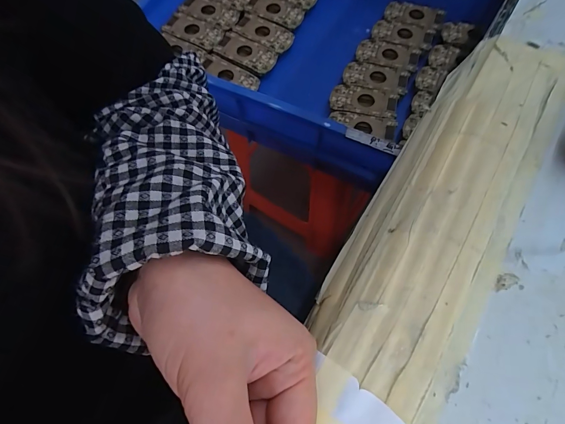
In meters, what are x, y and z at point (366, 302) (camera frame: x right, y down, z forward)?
(0.044, 0.048, 0.171)

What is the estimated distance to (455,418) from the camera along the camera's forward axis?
0.156m

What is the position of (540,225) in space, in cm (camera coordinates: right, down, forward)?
(15.2, 0.8, 19.0)

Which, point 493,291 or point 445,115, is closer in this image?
point 493,291

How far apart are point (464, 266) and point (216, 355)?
0.137 metres

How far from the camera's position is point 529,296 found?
0.577ft

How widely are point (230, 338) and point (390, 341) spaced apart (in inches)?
3.29

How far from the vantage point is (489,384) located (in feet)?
0.527

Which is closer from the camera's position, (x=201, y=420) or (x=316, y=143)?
(x=201, y=420)

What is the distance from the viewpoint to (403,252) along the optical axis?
18.0cm

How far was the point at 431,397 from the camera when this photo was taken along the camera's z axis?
15.8cm

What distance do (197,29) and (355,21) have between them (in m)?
0.272

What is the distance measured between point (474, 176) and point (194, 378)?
0.184m

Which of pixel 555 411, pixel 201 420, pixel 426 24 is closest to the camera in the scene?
pixel 201 420

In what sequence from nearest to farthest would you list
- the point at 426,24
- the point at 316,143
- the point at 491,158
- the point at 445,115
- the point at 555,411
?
the point at 555,411, the point at 491,158, the point at 445,115, the point at 316,143, the point at 426,24

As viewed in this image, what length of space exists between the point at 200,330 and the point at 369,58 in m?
0.515

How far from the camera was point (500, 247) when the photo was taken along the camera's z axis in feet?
0.604

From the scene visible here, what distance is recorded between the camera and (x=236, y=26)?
543mm

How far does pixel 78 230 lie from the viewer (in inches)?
5.51

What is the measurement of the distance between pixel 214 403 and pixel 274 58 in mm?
510

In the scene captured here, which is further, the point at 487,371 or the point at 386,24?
the point at 386,24

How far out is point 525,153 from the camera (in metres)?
0.205

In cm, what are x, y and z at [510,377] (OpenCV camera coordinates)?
(11.4, 8.3, 16.1)
